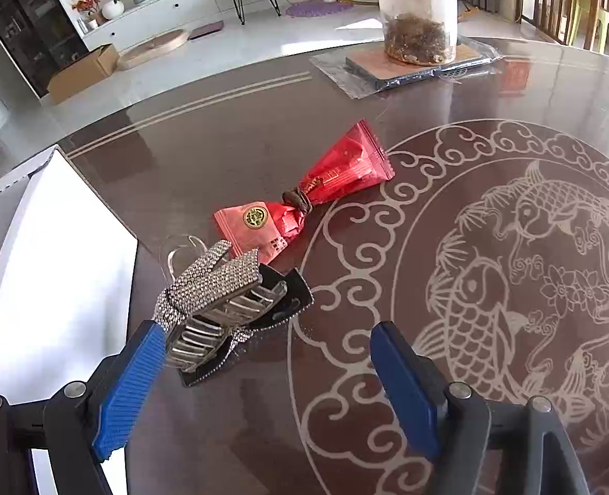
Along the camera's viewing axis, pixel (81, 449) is 45 mm out.
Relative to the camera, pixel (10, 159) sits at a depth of 1701 mm.
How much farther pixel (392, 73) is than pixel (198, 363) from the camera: 112 mm.
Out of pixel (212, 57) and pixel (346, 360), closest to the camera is pixel (346, 360).
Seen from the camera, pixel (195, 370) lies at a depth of 156 mm.
